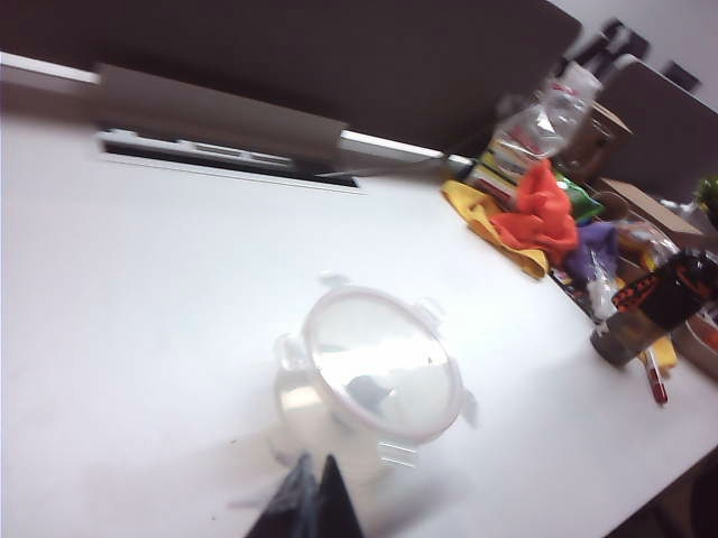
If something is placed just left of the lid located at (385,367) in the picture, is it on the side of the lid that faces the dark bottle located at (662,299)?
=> No
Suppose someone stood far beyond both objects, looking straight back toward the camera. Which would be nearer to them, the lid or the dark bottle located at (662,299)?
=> The dark bottle
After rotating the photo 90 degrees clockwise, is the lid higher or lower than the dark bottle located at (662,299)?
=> Higher
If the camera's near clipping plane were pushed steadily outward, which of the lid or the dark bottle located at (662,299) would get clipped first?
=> The lid
